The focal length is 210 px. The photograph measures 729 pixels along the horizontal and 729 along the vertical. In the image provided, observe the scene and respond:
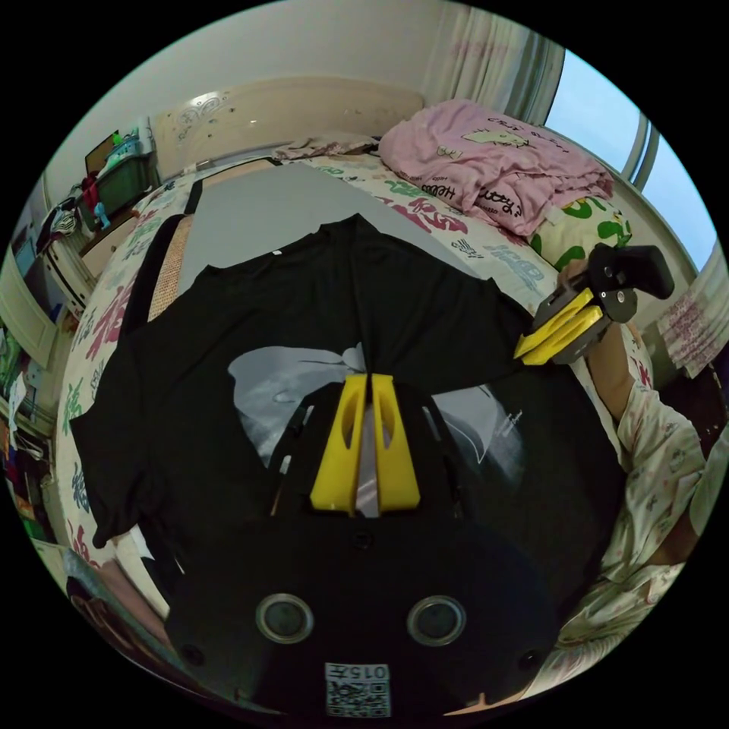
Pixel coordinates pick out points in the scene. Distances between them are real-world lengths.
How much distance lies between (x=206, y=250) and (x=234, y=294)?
0.659 ft

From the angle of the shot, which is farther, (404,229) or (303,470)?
(404,229)

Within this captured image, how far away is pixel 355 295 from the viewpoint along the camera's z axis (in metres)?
0.252

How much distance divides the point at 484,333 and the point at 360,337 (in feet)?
0.542

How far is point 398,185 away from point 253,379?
2.541ft

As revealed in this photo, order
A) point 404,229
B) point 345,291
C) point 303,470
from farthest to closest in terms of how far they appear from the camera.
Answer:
1. point 404,229
2. point 345,291
3. point 303,470

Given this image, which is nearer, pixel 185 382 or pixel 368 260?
pixel 185 382

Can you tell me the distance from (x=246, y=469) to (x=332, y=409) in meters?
0.131

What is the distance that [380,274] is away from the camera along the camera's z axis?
10.88 inches

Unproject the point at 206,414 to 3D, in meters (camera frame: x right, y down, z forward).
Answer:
(-0.159, 0.042, 0.174)

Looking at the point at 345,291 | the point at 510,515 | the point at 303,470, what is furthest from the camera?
the point at 345,291

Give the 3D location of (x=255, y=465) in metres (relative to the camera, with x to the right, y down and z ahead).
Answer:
(-0.098, 0.081, 0.163)

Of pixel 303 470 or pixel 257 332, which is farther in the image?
pixel 257 332

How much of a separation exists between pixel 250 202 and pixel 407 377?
616 mm

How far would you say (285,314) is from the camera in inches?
9.17

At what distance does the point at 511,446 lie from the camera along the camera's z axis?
0.190 metres

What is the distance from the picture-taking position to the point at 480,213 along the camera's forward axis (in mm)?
498

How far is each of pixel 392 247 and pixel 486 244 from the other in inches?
12.02

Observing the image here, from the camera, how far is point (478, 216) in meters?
0.505

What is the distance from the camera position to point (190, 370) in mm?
189

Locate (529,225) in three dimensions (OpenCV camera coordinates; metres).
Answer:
(0.520, -0.468, 0.464)

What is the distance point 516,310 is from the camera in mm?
285

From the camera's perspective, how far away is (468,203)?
0.469 meters
